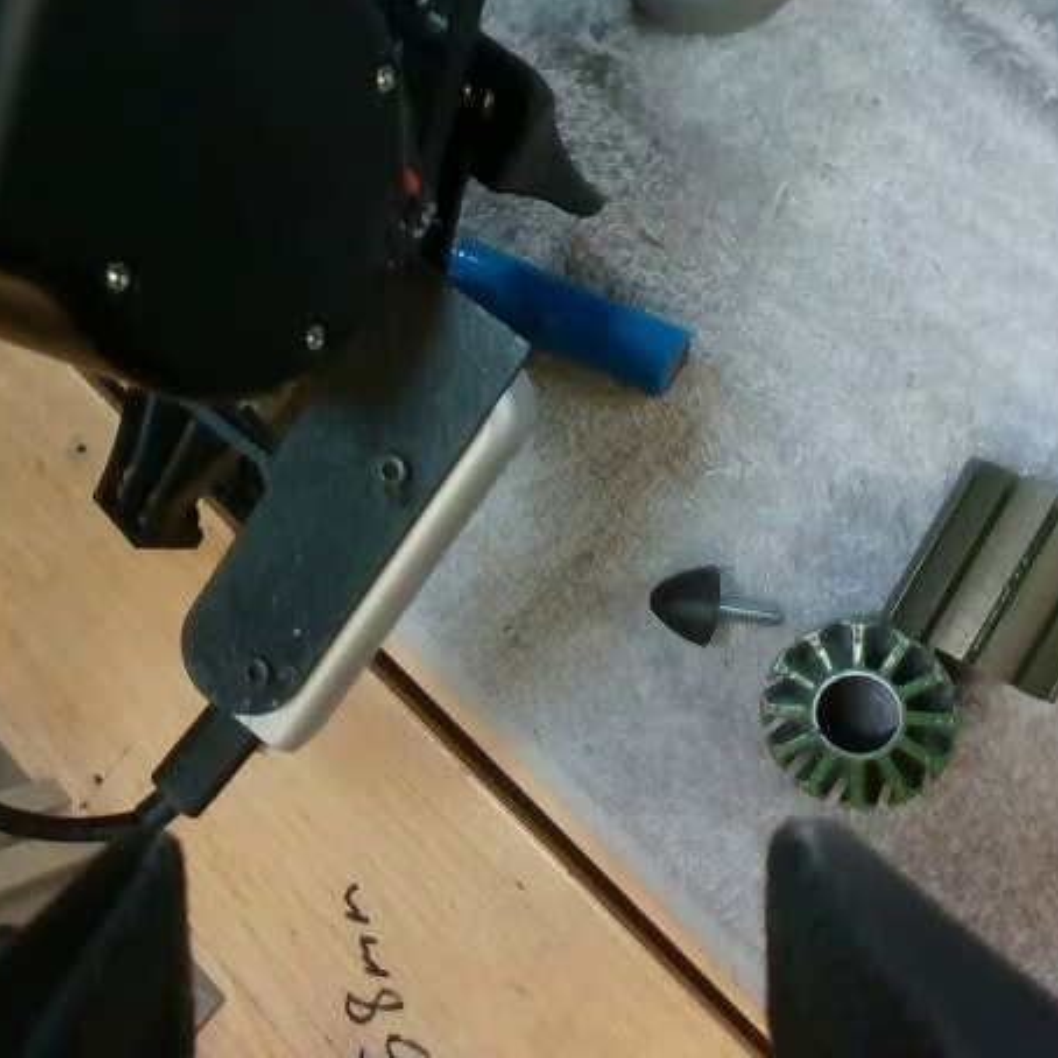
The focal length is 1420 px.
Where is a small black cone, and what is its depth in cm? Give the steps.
Position in the image: (688, 602)
Opposite edges: (651, 605), (718, 605)
Size in pixels = 718 − 651 = 67 px
Actual size ≈ 1.6 cm
Distance from the camera = focal length × actual size ÷ size in pixels = 1420 × 1.6 ÷ 67 = 33.9 cm
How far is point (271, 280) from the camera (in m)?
0.190
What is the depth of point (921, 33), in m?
0.339
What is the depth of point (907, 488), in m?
0.338
